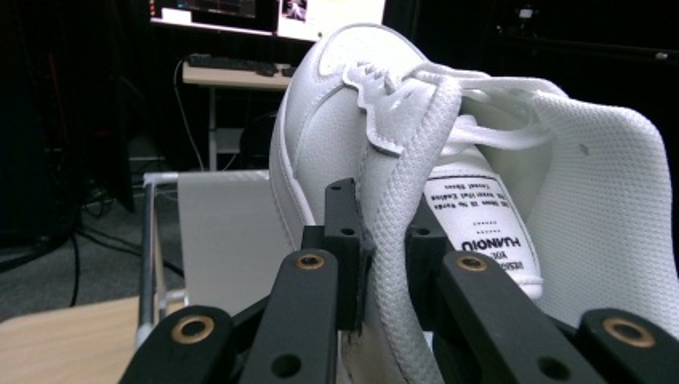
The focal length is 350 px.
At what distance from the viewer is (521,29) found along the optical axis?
1277 millimetres

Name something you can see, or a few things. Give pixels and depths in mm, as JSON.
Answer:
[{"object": "padded collar", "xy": [388, 264], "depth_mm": 81}, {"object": "sneaker", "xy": [345, 104], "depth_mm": 130}]

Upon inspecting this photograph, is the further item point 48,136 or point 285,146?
point 48,136

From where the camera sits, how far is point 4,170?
50.85 inches

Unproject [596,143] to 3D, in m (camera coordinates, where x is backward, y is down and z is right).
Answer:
(-0.088, -0.013, 0.065)

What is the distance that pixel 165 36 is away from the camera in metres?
1.794

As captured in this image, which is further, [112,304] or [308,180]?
[112,304]

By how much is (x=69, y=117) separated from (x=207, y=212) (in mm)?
1818

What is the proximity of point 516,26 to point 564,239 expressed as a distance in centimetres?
147.2

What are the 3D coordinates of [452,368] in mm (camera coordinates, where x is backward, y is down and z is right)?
(-69, 35, 22)

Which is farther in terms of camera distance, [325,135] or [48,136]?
[48,136]

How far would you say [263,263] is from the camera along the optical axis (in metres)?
0.294

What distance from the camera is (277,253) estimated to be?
12.22 inches

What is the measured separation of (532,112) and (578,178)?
2.5 cm

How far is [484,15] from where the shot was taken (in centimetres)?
132.5

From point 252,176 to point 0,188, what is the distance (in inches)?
57.32

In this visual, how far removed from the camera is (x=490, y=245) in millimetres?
101

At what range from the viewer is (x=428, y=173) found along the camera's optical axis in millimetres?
87
